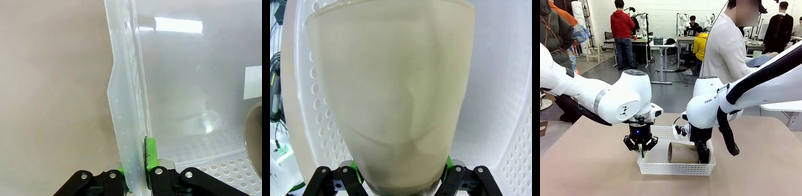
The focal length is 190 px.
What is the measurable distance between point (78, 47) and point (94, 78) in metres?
0.04

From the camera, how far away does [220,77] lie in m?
0.18

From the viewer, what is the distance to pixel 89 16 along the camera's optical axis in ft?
0.55

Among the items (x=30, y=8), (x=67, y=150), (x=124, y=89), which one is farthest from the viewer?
(x=67, y=150)

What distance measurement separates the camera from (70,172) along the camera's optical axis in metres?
0.24

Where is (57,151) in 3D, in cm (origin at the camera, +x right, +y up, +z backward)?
(-9.4, -6.9, -22.5)

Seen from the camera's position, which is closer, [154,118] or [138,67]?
[138,67]

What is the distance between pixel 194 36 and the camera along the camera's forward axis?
170mm

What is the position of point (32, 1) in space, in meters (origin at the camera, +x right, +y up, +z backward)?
(-0.104, 0.100, -0.162)

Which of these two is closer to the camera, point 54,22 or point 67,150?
point 54,22

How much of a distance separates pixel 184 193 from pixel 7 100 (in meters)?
0.22

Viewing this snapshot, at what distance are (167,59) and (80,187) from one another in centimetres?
13.8

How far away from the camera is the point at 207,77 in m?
0.18

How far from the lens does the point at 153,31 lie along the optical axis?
0.17 metres

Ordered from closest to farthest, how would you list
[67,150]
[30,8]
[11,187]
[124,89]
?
1. [124,89]
2. [30,8]
3. [67,150]
4. [11,187]

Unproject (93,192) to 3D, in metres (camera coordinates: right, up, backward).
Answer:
(-0.020, -0.051, -0.092)

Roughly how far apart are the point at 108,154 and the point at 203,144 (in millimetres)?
116

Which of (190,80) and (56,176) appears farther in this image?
(56,176)

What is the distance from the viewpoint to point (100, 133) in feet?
0.69

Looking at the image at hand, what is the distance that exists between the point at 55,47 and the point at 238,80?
19.8 cm

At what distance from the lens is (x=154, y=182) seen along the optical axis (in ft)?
0.29

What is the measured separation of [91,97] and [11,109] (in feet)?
0.37

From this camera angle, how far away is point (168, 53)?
177 mm
